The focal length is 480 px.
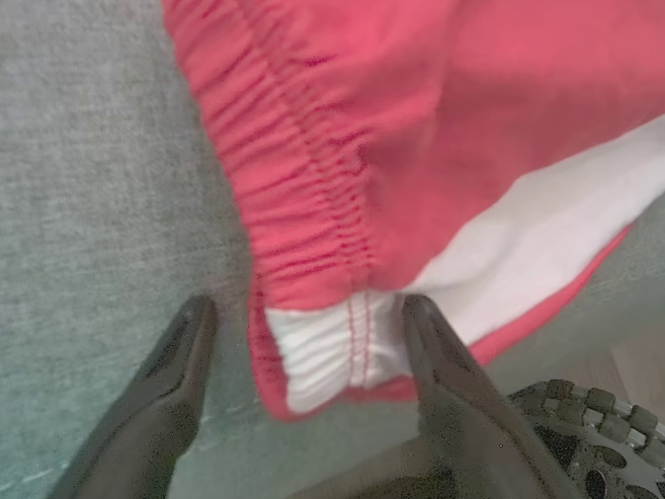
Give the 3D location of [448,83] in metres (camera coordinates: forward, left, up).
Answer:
(0.105, -0.024, 0.035)

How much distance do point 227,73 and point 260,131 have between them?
1.1 cm

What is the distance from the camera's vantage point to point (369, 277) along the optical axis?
0.096 meters

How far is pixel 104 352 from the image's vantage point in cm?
8.6

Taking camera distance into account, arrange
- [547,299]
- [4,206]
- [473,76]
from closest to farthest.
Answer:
[4,206] < [473,76] < [547,299]

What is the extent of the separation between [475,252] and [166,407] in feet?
0.290

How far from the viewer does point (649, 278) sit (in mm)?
197

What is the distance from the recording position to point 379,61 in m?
0.086

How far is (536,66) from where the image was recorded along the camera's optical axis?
11.8 cm

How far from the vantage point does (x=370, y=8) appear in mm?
90

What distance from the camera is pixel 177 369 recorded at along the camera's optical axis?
7.9 cm

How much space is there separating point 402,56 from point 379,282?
0.042 metres

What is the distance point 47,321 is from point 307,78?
6.2cm

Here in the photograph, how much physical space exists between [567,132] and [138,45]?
112 mm

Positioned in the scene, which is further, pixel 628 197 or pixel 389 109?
pixel 628 197

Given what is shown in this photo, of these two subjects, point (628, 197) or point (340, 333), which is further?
point (628, 197)

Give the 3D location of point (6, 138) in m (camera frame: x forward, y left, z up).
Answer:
(0.082, 0.057, 0.019)

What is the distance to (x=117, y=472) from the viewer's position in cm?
6.3

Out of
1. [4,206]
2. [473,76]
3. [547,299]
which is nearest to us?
[4,206]

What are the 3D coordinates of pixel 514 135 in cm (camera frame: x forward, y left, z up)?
(12.5, -4.5, 2.8)

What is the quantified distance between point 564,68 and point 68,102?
0.114 meters

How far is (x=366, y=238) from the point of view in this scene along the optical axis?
0.093 m

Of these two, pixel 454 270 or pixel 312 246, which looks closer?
pixel 312 246
